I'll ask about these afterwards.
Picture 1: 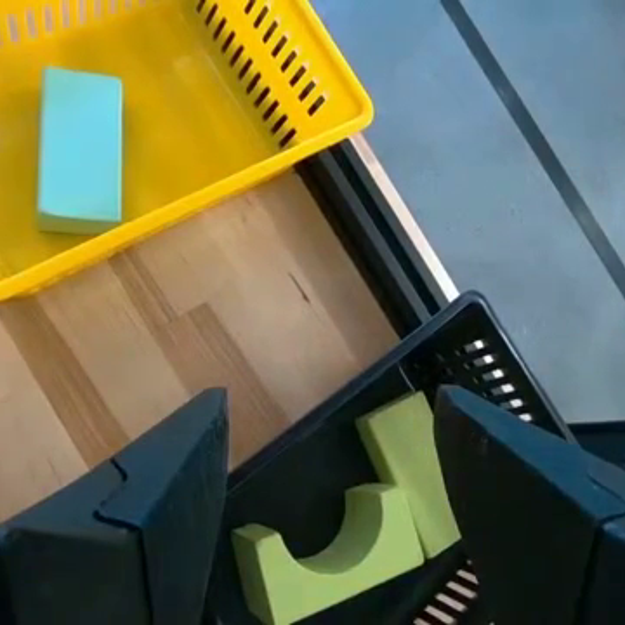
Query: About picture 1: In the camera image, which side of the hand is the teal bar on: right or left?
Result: Left.
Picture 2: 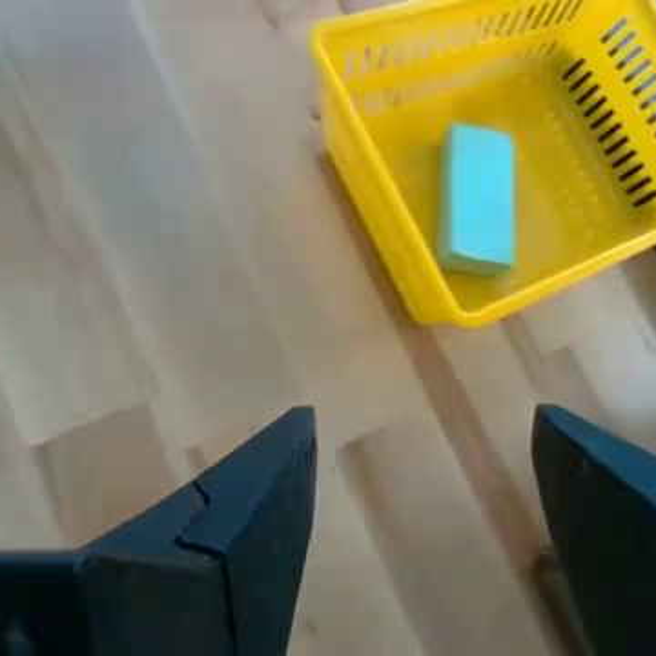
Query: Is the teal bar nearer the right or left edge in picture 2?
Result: Right.
